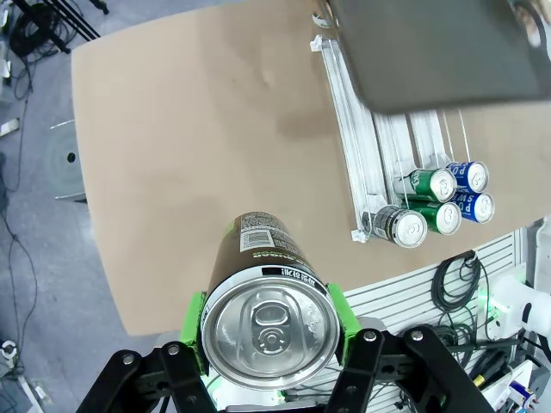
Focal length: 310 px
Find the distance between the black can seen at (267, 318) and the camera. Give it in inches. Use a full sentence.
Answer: Relative to the camera, the black can seen at (267, 318) sits at a depth of 4.3 in.
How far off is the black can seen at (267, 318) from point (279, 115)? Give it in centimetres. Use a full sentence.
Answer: The distance separating point (279, 115) and the black can seen at (267, 318) is roughly 47.2 cm.
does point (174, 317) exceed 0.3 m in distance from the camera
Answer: Yes
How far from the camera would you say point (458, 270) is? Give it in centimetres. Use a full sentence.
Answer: Seen from the camera, point (458, 270) lies at a depth of 74.4 cm.
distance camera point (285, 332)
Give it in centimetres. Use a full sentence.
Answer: The camera is separated from point (285, 332) by 11.0 cm.
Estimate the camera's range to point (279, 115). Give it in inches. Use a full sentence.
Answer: The distance from the camera to point (279, 115) is 21.0 in.
